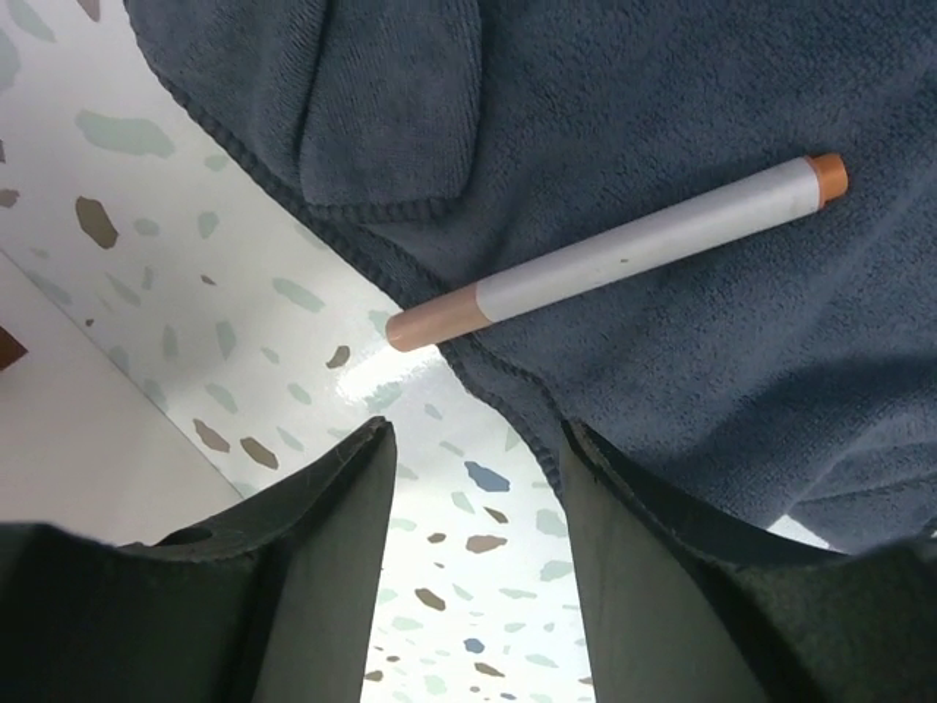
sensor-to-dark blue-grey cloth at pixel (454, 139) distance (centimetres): 14
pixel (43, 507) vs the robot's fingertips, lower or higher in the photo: lower
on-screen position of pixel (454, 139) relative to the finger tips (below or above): above
